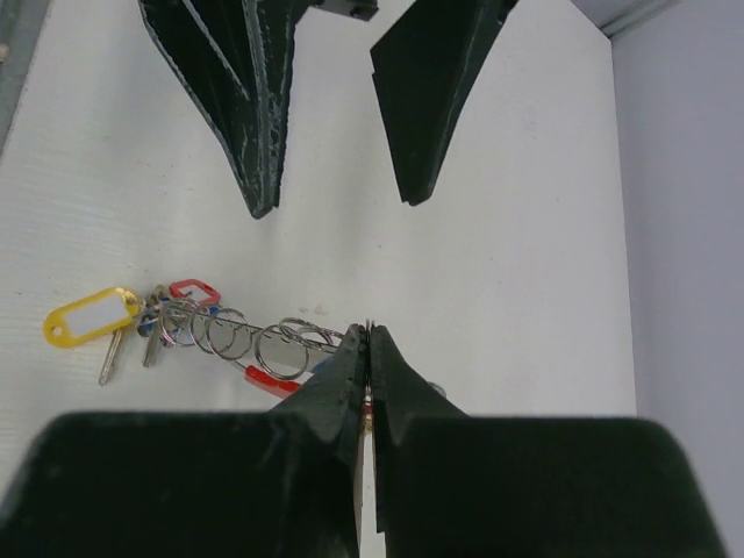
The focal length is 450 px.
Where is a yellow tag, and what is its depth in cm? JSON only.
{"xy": [107, 310], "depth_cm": 25.6}
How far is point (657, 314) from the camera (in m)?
0.632
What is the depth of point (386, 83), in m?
0.200
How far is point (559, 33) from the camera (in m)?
0.656
